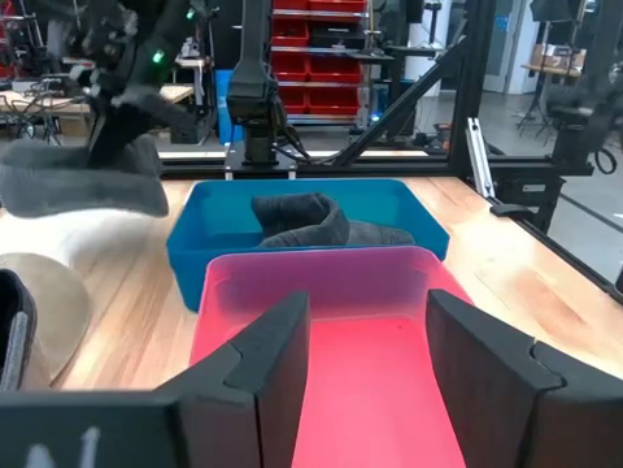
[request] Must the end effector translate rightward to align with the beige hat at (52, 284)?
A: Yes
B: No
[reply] B
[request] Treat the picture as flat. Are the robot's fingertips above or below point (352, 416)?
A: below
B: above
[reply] B
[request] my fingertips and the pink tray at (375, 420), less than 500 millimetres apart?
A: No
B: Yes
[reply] B
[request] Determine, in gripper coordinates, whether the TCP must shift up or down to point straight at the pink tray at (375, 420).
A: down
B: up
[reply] A
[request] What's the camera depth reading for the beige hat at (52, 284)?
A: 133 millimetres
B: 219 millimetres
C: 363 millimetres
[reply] C
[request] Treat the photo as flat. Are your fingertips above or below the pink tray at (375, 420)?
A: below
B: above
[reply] B
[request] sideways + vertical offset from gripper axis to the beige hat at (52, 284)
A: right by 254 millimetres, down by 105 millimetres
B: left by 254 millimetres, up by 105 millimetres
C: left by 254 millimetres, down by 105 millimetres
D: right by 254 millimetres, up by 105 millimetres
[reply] C
